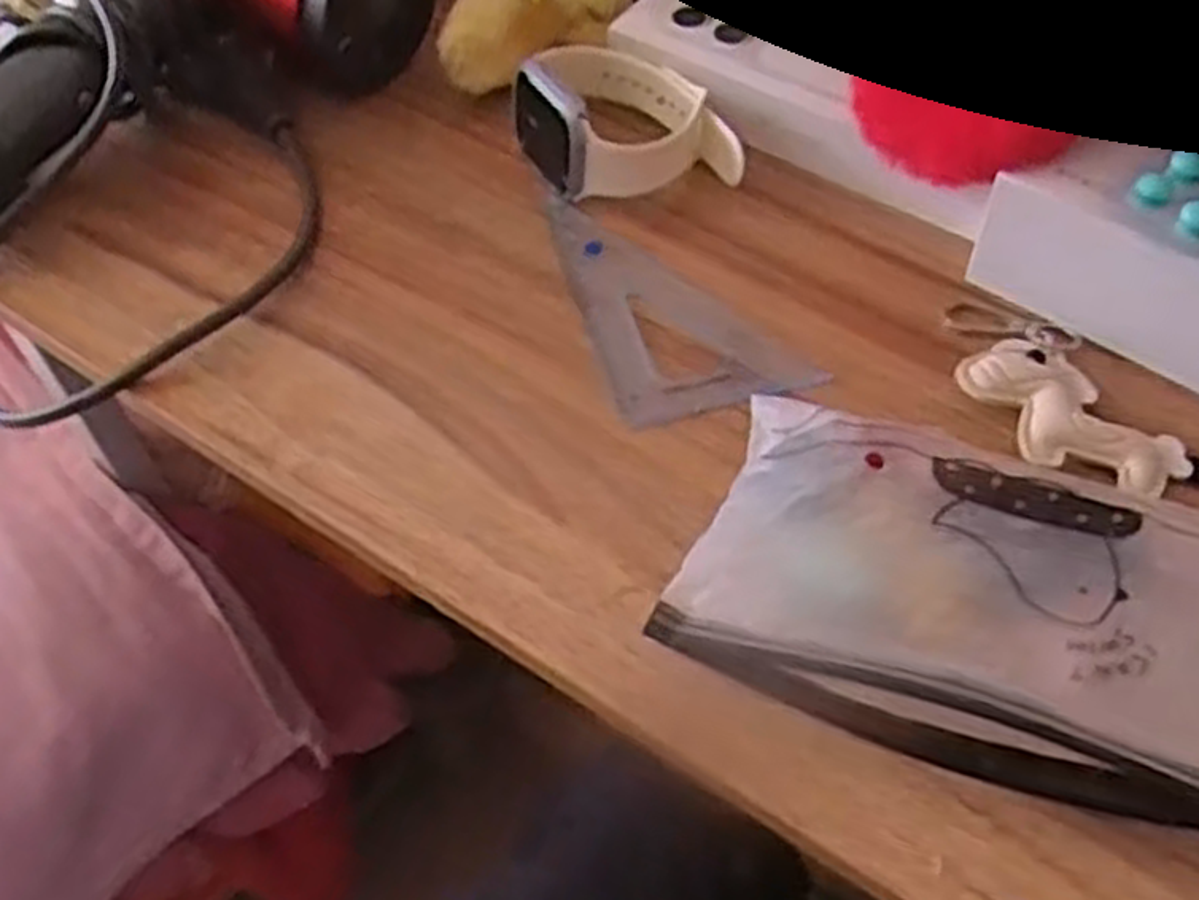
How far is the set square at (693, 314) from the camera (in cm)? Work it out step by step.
Edges: (547, 197), (823, 384)
Actual size ~ 11.8 cm
Size in the image = sqrt((823 - 547)**2 + (384 - 197)**2) = 333 px
Focal length ~ 1180 px
Distance from the camera = focal length * actual size / size in the image = 1180 * 11.8 / 333 = 41.8 cm
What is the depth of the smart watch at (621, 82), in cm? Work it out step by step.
Edges: (516, 139), (739, 141)
Actual size ~ 8.3 cm
Size in the image = sqrt((739 - 516)**2 + (141 - 139)**2) = 223 px
Distance from the camera = focal length * actual size / size in the image = 1180 * 8.3 / 223 = 43.9 cm
